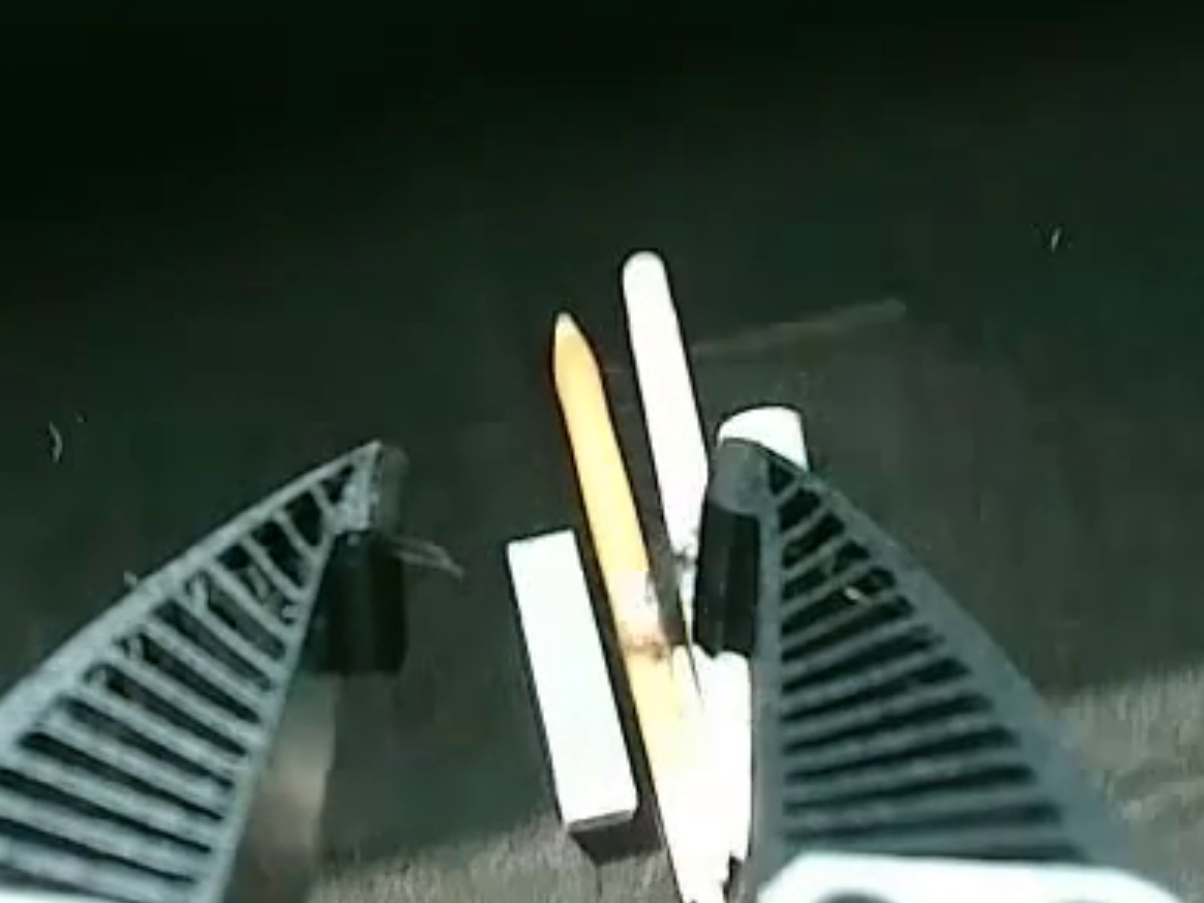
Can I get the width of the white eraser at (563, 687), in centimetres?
It's about 1.7cm across.
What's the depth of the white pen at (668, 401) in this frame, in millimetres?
I'd estimate 330mm.
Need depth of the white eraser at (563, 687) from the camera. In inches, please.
Depth: 11.9in.
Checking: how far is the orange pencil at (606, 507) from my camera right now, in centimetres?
The orange pencil at (606, 507) sits about 32.0cm away.
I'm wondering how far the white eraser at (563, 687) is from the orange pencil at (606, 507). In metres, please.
Close to 0.041m.
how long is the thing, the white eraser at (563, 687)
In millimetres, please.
My estimate is 62mm.
